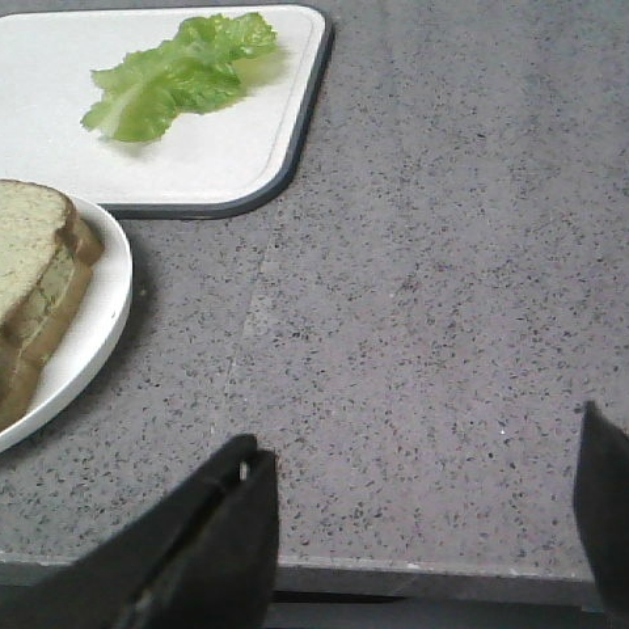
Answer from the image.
Q: Lateral shift needed to align the end effector with the bread? Roughly is fine. Answer in a sentence.
A: It's 18 centimetres left.
Q: how much sideways and how much vertical for the gripper to target the lettuce
Roughly is fine. Answer in a sentence.
A: Move 16 centimetres left and 6 centimetres up.
Q: teleop check: sideways distance from claw to the plate at (87, 346)? Roughly is fine. Tell me briefly.
A: Close to 17 centimetres left.
Q: If the hand keeps moving straight where it points, how far until the fingertips are level with the bread? Roughly is fine. Tell me briefly.
A: About 21 centimetres, forward only.
